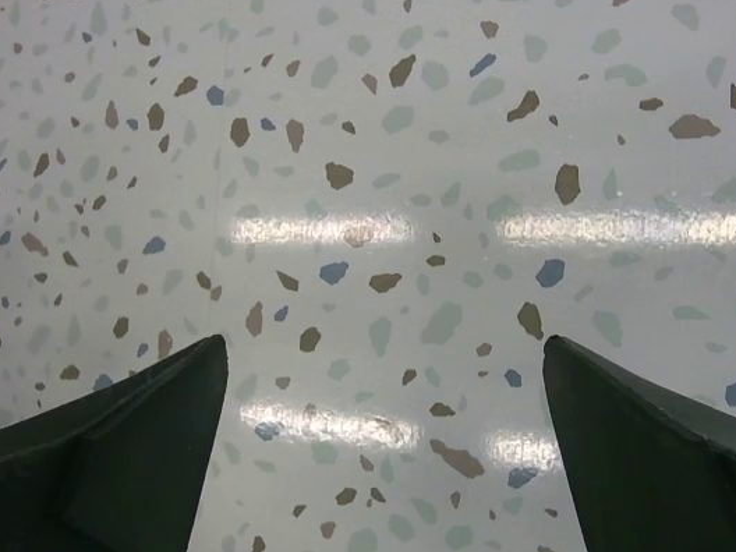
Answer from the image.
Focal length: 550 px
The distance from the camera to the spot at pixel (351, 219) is thirty-two centimetres.
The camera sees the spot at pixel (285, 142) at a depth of thirty-four centimetres.
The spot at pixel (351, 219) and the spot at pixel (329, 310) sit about five centimetres from each other.
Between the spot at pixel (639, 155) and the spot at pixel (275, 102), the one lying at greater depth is the spot at pixel (275, 102).
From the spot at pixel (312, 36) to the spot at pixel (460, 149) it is twelve centimetres.
